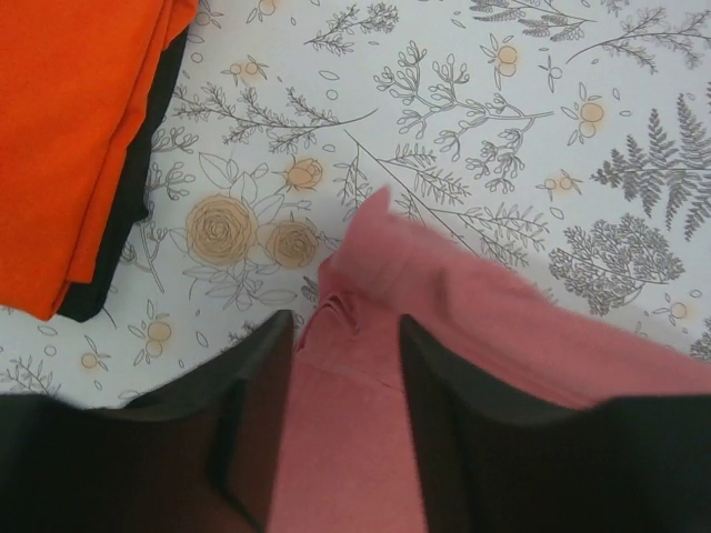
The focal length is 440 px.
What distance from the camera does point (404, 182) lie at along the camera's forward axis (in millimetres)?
243

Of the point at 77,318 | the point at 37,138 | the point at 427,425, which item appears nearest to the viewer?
the point at 427,425

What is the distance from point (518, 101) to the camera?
0.801 feet

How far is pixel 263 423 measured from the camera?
0.094m

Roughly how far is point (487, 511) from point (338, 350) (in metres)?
0.177

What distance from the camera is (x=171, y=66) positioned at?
0.763 feet

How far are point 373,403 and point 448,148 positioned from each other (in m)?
0.147

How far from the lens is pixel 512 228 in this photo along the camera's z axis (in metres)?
0.242

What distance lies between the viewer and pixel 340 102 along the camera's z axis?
0.799 ft

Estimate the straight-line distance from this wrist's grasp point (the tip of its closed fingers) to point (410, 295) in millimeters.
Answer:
91

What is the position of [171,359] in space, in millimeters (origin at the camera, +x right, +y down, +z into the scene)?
(-97, 49, 240)

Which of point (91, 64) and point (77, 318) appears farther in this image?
point (77, 318)

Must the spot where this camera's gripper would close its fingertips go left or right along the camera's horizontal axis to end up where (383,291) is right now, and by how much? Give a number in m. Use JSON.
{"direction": "right", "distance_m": 0.021}

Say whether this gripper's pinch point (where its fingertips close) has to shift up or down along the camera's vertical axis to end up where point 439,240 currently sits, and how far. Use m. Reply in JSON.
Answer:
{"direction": "up", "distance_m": 0.034}

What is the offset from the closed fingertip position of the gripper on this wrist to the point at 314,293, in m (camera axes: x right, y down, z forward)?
(-0.016, -0.005, 0.091)

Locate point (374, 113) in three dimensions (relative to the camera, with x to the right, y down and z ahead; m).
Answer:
(0.016, -0.088, 0.243)

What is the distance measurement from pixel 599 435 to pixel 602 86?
0.894 ft

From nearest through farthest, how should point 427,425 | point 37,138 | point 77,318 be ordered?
point 427,425, point 37,138, point 77,318

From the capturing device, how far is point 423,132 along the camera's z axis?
243 millimetres

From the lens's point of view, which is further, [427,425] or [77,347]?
[77,347]

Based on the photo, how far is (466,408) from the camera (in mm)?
71

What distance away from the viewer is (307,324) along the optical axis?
23.8 centimetres

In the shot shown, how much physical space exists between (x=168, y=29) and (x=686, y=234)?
29.9 cm

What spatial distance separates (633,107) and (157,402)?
0.284 m

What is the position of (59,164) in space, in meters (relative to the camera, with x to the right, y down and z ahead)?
(-0.134, -0.049, 0.201)
